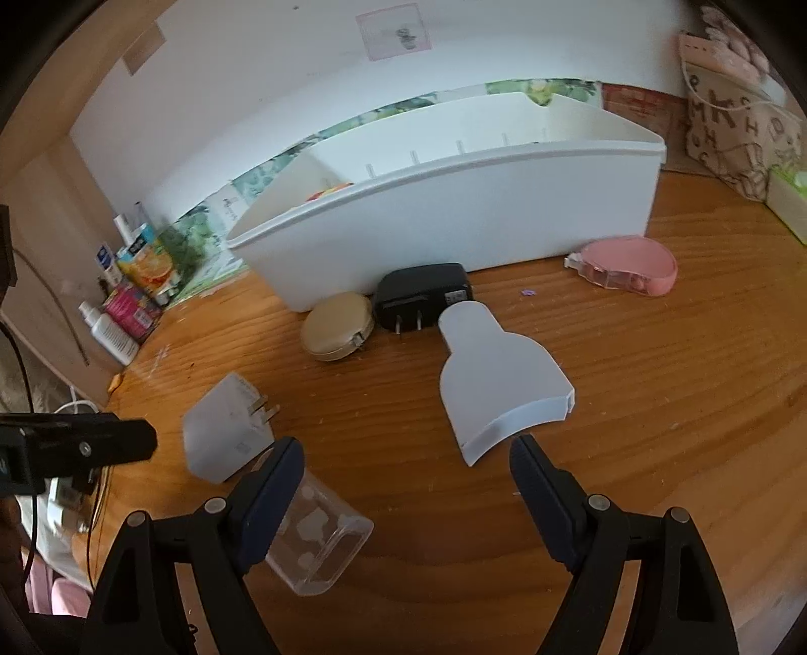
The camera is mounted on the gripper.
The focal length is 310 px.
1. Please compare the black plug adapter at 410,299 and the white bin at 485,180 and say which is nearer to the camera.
the white bin
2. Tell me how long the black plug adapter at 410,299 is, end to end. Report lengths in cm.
5.9 cm
